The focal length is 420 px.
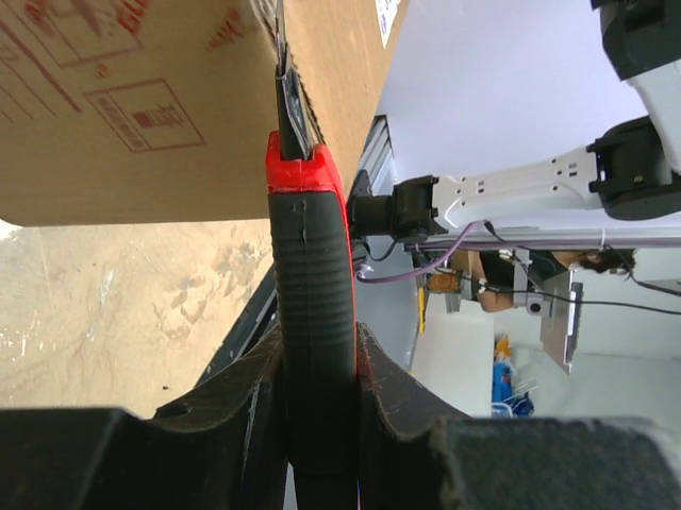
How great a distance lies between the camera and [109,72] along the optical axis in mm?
109

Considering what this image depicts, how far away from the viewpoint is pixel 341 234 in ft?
0.299

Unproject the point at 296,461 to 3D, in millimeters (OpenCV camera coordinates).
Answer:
(-12, 48, 98)

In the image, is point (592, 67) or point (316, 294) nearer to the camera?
point (316, 294)

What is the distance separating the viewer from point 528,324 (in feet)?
10.238

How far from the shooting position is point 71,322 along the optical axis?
0.241 metres

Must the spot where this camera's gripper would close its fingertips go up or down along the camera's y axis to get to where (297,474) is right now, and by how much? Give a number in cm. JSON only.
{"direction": "down", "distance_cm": 2.7}

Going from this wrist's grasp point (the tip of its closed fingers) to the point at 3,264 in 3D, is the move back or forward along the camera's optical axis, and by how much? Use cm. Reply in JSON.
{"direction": "forward", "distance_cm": 6.0}

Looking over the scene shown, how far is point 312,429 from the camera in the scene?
0.096 metres

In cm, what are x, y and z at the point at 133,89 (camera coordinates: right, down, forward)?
(-5.8, -4.6, 11.2)

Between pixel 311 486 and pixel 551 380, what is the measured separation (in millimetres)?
3233

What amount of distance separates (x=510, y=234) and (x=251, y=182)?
86.7cm

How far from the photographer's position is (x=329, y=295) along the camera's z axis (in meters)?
0.092

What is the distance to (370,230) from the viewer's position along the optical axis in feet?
2.090

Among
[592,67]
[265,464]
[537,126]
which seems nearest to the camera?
[265,464]

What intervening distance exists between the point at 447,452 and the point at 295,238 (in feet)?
0.212

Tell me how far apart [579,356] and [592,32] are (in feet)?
9.494

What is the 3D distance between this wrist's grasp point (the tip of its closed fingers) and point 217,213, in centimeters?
5.7

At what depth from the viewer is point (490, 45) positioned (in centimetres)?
71.6

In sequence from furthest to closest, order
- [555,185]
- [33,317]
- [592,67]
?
[592,67]
[555,185]
[33,317]

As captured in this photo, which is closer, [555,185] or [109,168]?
[109,168]

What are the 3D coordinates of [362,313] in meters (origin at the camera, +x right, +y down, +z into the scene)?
(0.025, 0.094, 0.705)

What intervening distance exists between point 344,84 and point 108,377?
242mm

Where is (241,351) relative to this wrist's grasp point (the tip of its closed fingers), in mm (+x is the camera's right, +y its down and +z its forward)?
(-95, 66, 253)

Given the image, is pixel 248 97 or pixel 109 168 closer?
pixel 248 97

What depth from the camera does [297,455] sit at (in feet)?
0.319

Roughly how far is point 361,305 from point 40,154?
1.923ft
